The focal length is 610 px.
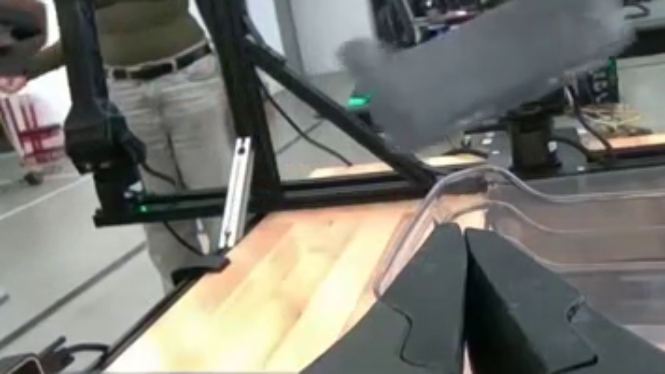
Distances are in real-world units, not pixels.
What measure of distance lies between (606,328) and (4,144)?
16.955 feet

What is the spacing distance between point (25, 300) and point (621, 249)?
2927 millimetres

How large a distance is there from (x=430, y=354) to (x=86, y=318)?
2.826 m

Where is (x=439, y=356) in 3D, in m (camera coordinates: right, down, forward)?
(0.011, 0.017, 0.062)

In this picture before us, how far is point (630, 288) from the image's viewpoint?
47.3cm

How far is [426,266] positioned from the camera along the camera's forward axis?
8.5 centimetres

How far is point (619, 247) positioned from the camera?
20.26 inches

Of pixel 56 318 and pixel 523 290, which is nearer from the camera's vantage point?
pixel 523 290

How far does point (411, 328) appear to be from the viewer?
6.8cm

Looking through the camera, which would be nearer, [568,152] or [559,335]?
[559,335]

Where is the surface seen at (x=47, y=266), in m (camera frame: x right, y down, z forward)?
(-1.413, 0.390, 3.282)

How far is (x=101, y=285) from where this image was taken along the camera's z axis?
2.947 meters

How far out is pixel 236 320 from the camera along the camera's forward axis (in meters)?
0.574

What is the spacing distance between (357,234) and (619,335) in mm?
643

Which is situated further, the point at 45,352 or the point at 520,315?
the point at 45,352

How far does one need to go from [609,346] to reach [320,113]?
0.727 meters

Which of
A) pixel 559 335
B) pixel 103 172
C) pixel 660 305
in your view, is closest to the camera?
pixel 559 335

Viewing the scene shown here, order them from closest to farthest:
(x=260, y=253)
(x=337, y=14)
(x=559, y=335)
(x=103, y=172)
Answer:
1. (x=559, y=335)
2. (x=260, y=253)
3. (x=103, y=172)
4. (x=337, y=14)

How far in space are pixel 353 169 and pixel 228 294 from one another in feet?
1.054

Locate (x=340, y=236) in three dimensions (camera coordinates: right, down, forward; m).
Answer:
(0.012, 0.056, 0.710)

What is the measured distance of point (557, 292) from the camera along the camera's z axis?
0.075 m

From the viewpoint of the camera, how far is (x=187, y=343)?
21.86 inches

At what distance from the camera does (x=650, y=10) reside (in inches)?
41.60
